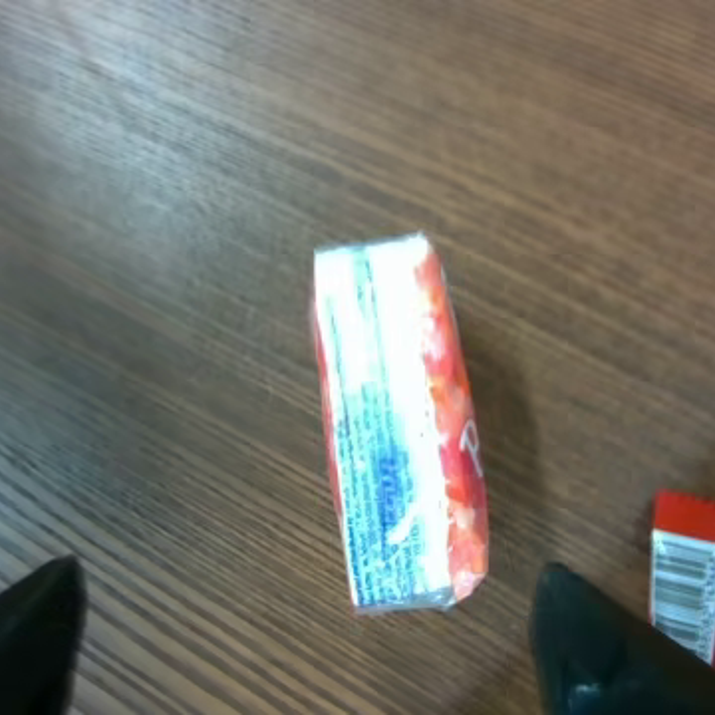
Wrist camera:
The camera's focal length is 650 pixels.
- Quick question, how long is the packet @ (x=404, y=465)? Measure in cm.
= 7.1
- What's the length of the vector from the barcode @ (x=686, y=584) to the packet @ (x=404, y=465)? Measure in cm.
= 9.0
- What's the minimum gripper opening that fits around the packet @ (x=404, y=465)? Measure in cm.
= 2.8
